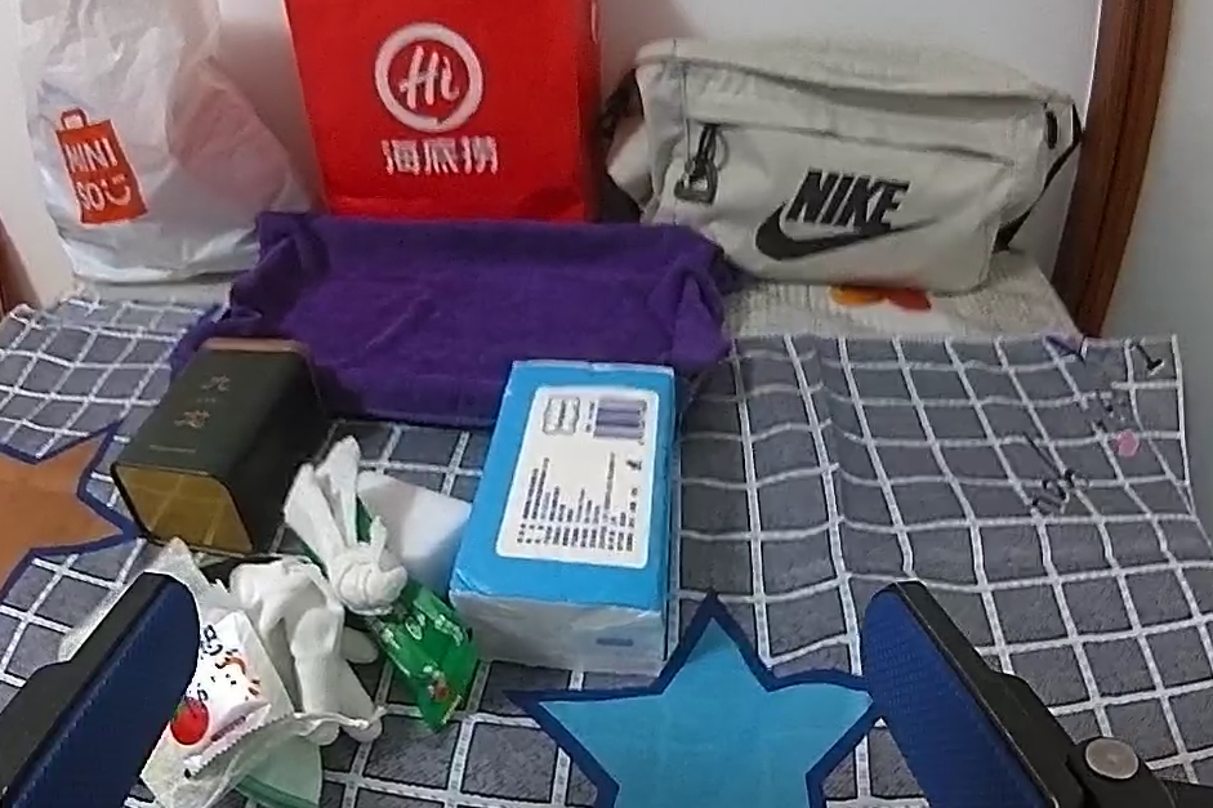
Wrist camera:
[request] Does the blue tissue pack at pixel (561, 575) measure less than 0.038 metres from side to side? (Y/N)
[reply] N
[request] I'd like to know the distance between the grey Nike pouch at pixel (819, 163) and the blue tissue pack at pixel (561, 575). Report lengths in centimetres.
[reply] 38.2 centimetres
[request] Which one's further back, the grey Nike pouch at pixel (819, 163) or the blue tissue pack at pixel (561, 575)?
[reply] the grey Nike pouch
